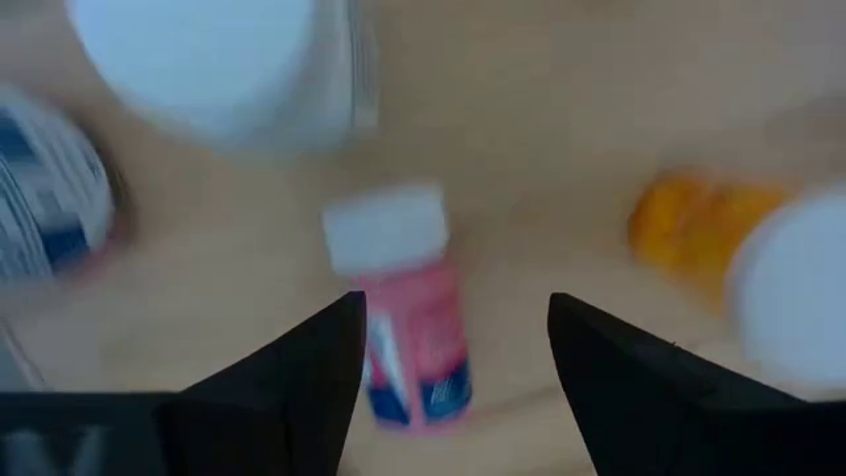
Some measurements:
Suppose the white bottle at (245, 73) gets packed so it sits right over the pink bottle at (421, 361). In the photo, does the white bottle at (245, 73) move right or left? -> Right
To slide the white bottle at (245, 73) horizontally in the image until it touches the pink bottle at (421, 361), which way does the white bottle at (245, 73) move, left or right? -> Right
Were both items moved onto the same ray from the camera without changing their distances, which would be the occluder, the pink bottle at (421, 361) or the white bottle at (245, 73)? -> The white bottle
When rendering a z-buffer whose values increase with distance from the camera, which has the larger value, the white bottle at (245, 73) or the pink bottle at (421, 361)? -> The pink bottle
